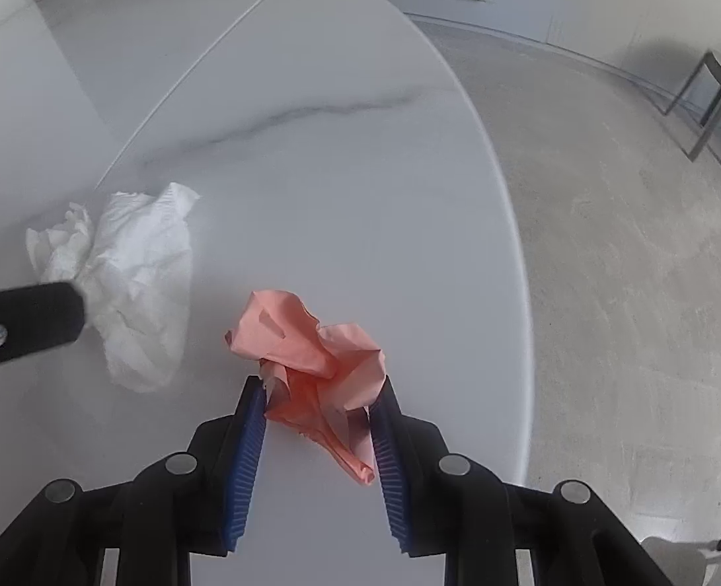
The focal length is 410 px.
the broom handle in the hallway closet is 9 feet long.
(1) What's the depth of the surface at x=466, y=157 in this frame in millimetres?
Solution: ~191 mm
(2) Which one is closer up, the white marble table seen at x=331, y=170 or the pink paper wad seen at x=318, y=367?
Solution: the pink paper wad
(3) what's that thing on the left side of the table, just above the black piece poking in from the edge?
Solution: it's a crumpled white tissue or paper towel.
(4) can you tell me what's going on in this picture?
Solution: a black gripper with blue ridged pads is closing around a crumpled pinkish piece of paper on a white marble-look table, with a crumpled white tissue nearby and a grey floor beyond.
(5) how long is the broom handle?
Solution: the broom handle is 9 feet long.
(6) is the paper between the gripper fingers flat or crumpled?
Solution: crumpled up
